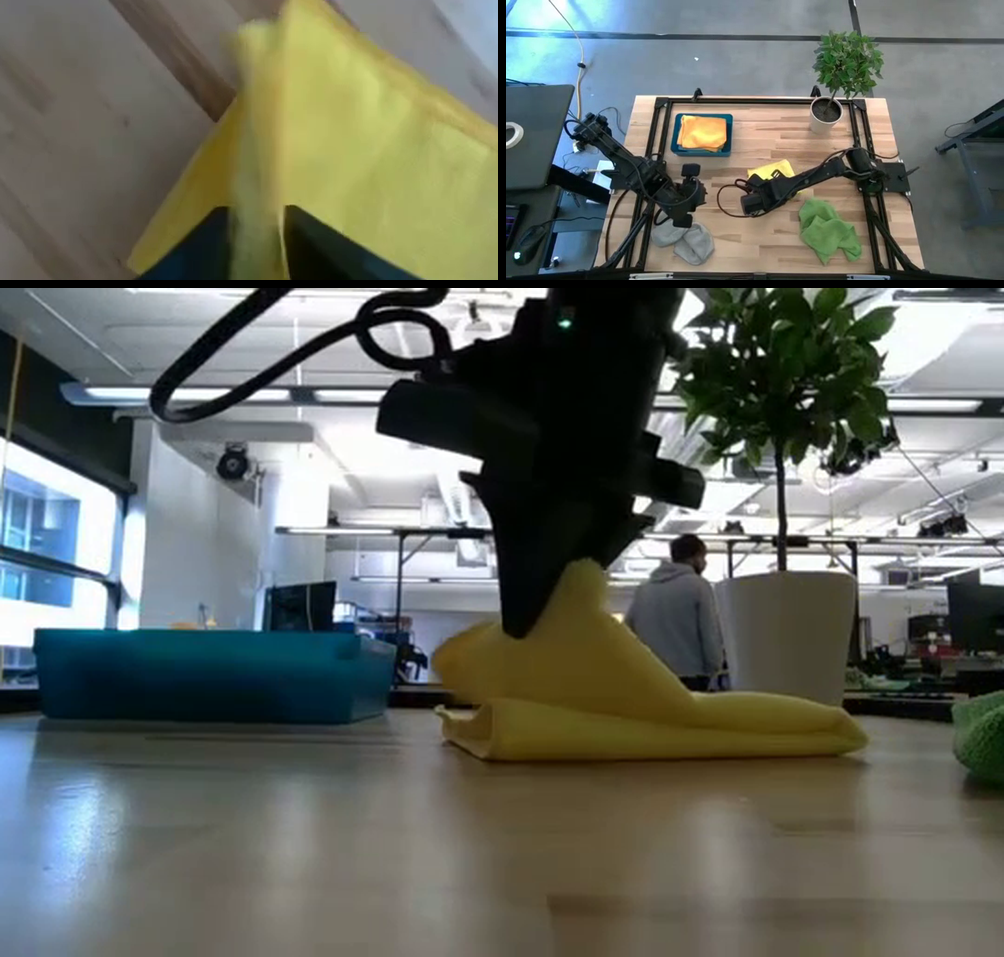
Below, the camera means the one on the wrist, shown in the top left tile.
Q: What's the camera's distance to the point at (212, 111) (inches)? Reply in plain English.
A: The estimated depth of the point at (212, 111) from the camera is 6.6 inches.
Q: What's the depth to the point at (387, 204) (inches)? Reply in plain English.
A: The range from the camera to the point at (387, 204) is 6.5 inches.
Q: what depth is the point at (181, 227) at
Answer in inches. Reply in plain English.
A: The point at (181, 227) lies at roughly 6.2 inches from the camera.
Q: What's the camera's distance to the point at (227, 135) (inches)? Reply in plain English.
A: Along the camera's viewing axis, the point at (227, 135) is 6.5 inches out.
